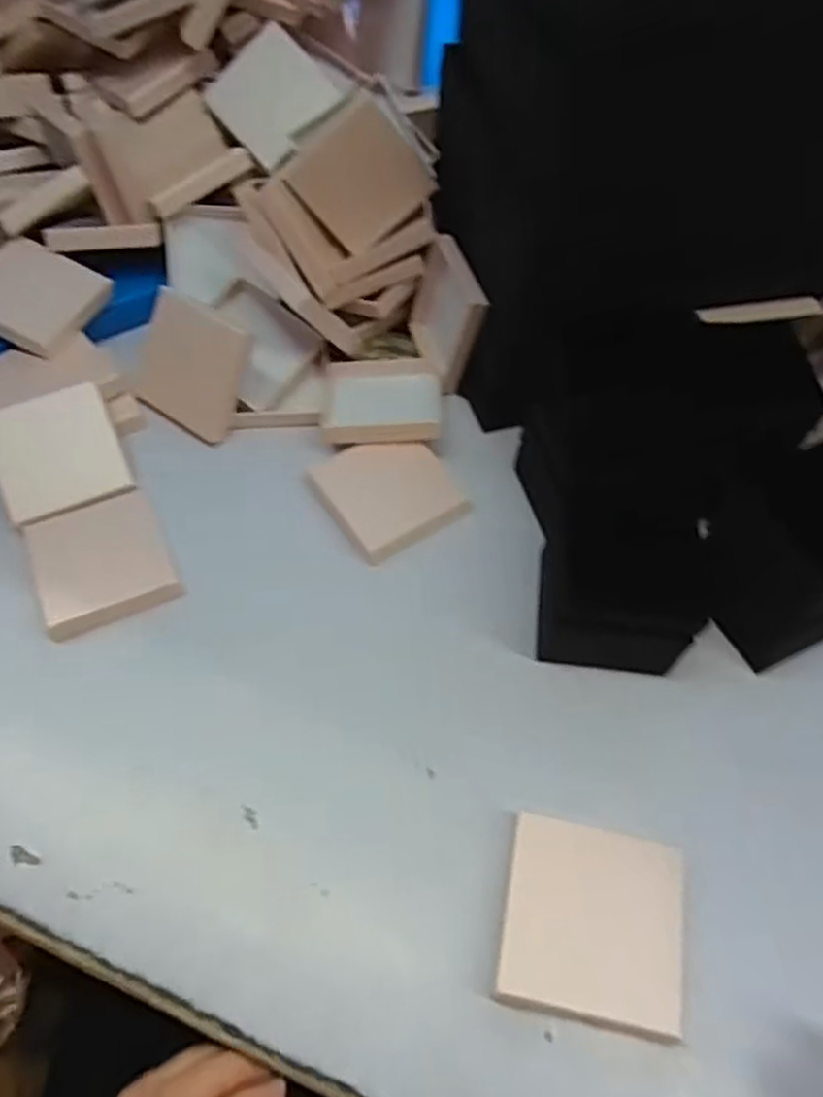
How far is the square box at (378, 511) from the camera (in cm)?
46.6
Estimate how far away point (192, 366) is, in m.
0.49
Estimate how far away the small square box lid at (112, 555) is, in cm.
43.8
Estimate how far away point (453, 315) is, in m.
0.51
